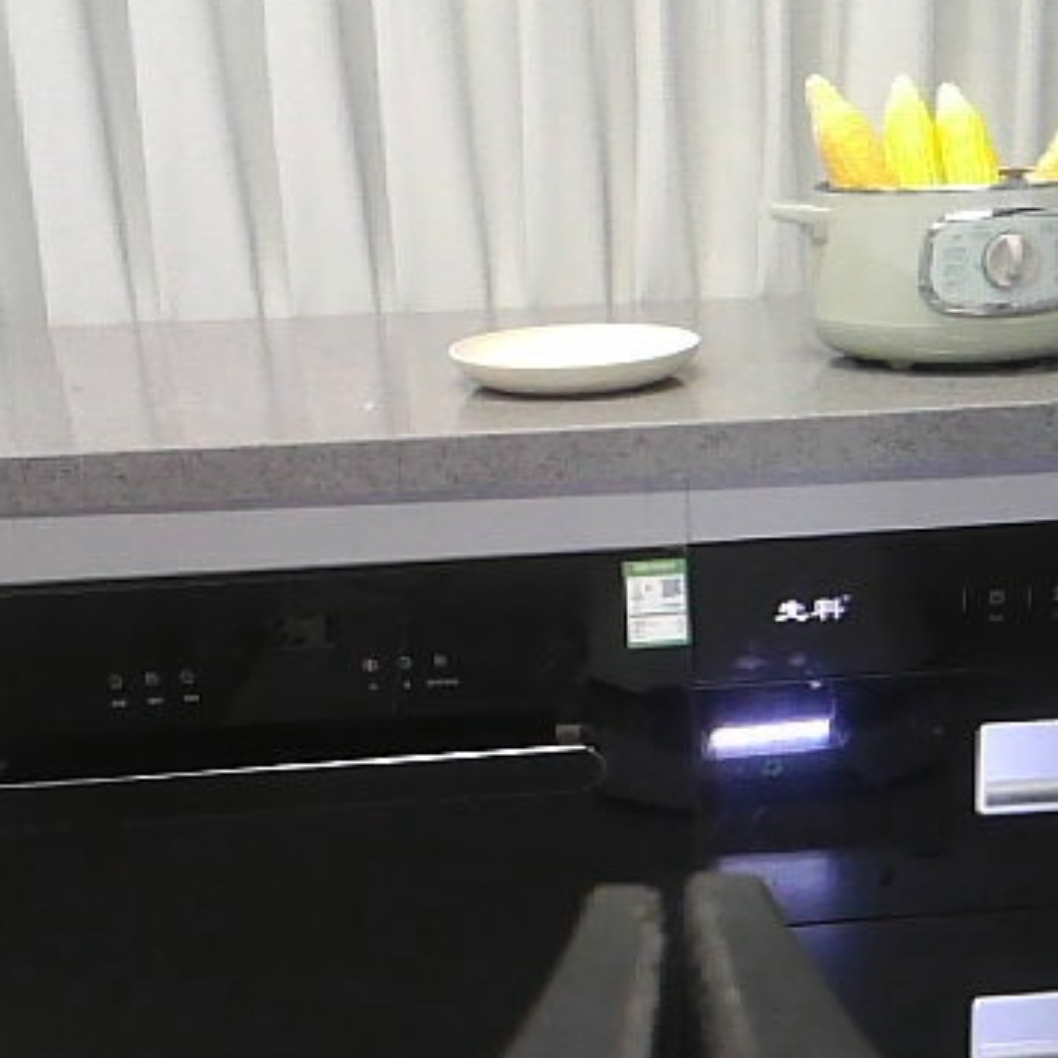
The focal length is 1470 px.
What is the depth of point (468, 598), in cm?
103.1
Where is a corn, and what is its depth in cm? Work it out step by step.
Location: (842, 135)
Endpoints: (829, 82), (865, 189)
Size in the image = √((865 - 829)² + (189 - 82)²) = 113 px
Physical size ≈ 8.8 cm
Depth = focal length · physical size / size in the image = 1470 · 8.8 / 113 = 114.5 cm
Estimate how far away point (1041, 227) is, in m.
1.054
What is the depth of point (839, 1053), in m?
0.089
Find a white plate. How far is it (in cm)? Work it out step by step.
Location: (652, 358)
Endpoints: (459, 363), (694, 353)
Size in the image = √((694 - 459)² + (363 - 353)²) = 235 px
Physical size ≈ 17.4 cm
Depth = focal length · physical size / size in the image = 1470 · 17.4 / 235 = 108.8 cm
